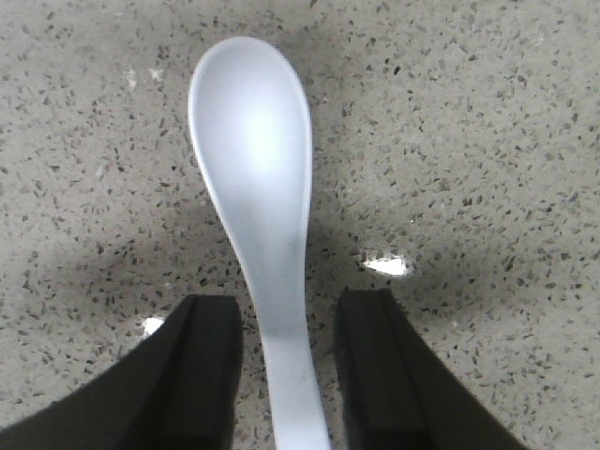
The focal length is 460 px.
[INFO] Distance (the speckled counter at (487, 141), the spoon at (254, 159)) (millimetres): 82
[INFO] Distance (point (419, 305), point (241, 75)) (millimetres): 99
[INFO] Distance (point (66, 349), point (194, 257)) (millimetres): 55
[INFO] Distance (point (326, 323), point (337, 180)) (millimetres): 50
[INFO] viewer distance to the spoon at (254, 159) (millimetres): 148
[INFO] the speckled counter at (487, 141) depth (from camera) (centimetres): 16.1
